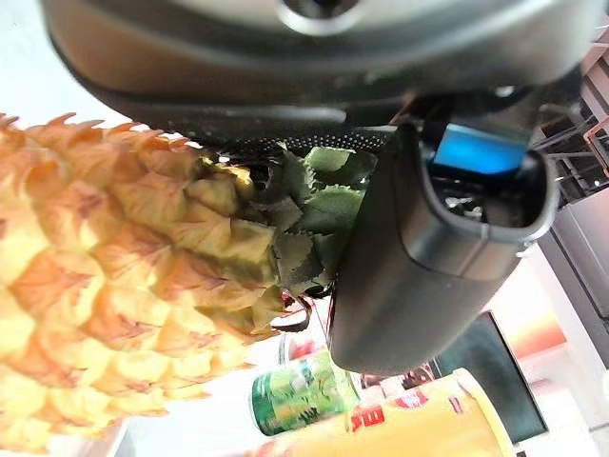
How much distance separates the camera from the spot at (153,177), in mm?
72 mm
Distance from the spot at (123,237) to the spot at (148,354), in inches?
1.2 in
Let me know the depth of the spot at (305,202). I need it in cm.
8.1 cm
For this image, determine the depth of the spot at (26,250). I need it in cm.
6.3 cm
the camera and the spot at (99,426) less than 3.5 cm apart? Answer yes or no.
no
